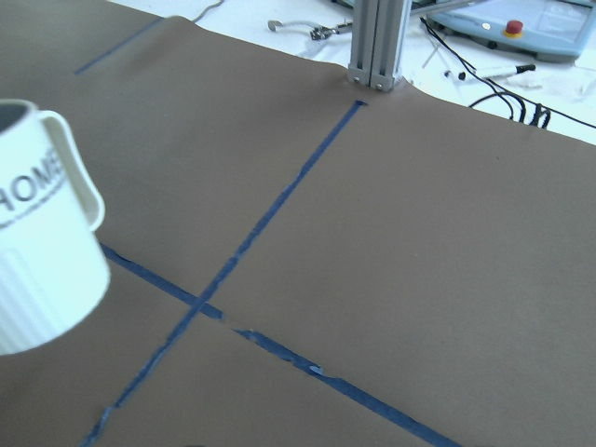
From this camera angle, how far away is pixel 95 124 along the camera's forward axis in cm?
55.9

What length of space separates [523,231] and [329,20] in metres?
0.68

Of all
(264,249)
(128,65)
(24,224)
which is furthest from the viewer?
(128,65)

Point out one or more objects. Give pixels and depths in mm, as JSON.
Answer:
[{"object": "cup", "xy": [38, 260], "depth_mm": 208}]

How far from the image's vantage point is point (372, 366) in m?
0.35

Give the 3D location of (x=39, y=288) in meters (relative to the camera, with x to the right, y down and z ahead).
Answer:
(-0.129, 0.033, 0.214)

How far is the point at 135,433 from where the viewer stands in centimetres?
32.0

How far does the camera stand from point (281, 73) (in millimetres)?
621

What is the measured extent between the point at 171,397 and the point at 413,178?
0.33 meters

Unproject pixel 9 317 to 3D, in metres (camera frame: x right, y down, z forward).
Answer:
(-0.143, 0.047, 0.212)

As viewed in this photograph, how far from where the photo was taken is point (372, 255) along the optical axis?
41.8cm

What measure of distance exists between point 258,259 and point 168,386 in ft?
0.45

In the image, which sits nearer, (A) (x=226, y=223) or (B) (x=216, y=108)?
(A) (x=226, y=223)

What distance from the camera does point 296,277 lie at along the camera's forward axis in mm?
404

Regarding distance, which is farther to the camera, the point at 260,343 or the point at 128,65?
the point at 128,65

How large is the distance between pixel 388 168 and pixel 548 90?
1.446 ft

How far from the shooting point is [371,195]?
46.9 cm

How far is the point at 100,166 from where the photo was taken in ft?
1.67
